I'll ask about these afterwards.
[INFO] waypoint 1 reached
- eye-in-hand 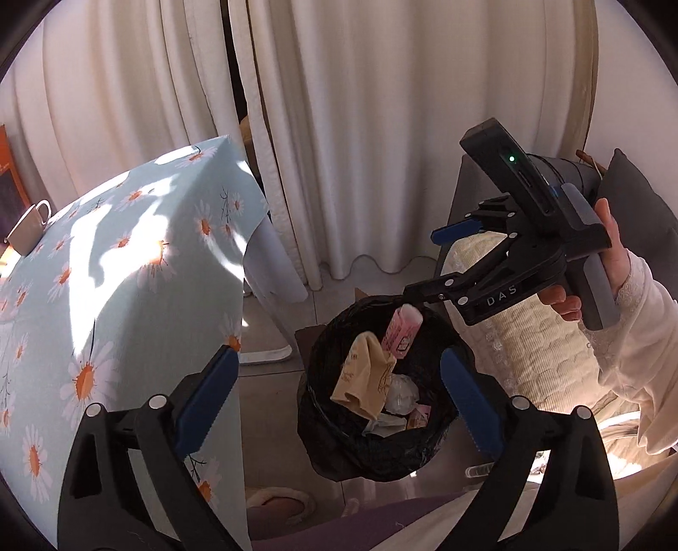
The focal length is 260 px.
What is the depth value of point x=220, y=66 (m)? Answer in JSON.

{"answer_m": 0.470}

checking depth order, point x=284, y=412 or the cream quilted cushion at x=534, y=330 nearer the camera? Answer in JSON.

{"answer": "cream quilted cushion at x=534, y=330"}

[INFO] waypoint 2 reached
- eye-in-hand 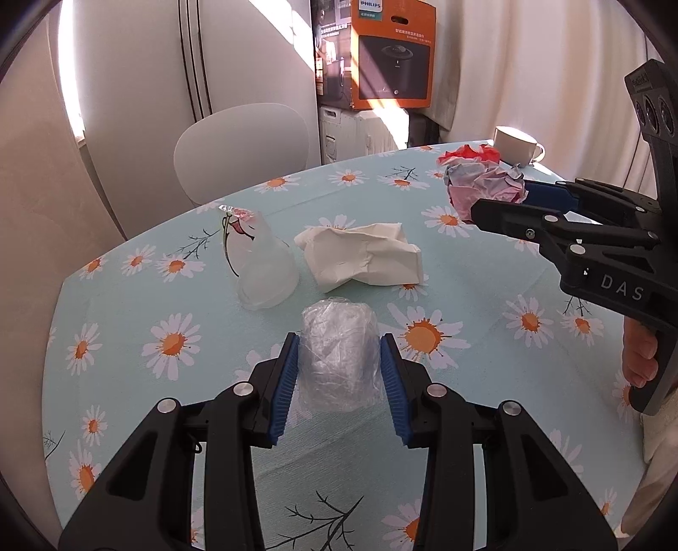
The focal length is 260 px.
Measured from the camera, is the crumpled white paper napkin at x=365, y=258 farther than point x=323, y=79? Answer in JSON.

{"answer": false}

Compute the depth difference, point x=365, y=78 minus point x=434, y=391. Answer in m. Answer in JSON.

{"answer_m": 0.681}

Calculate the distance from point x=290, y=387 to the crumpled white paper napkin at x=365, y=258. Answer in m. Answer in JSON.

{"answer_m": 0.125}

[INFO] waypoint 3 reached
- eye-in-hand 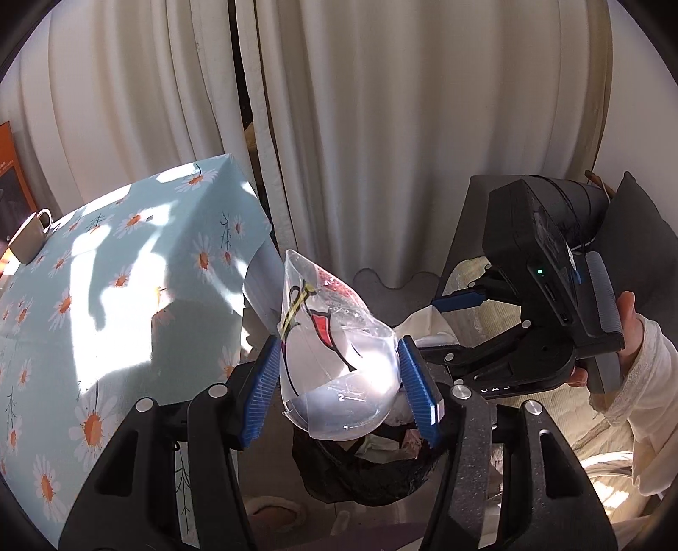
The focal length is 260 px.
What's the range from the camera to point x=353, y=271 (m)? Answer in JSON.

{"answer_m": 1.085}

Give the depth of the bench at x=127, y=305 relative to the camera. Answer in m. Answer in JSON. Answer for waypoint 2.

{"answer_m": 0.204}

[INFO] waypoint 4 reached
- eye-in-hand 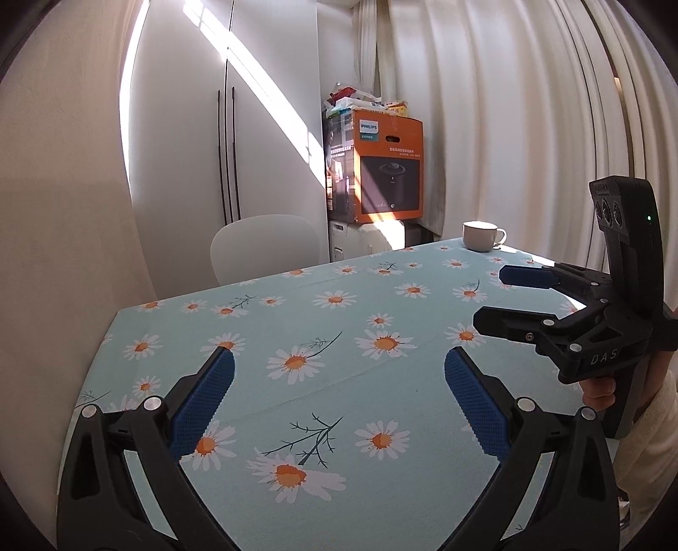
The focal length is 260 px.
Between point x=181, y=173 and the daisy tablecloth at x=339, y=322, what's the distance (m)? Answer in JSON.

{"answer_m": 1.065}

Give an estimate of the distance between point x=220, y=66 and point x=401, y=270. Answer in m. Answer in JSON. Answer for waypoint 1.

{"answer_m": 1.004}

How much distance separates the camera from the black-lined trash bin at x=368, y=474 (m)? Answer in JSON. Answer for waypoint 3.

{"answer_m": 0.254}

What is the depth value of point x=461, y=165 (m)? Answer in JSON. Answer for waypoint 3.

{"answer_m": 0.724}

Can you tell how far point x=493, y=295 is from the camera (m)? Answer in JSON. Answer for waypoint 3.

{"answer_m": 0.203}

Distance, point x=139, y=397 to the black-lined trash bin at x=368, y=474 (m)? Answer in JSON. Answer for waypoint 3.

{"answer_m": 0.274}

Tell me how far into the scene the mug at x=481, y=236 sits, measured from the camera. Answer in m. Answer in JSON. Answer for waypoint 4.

{"answer_m": 0.605}

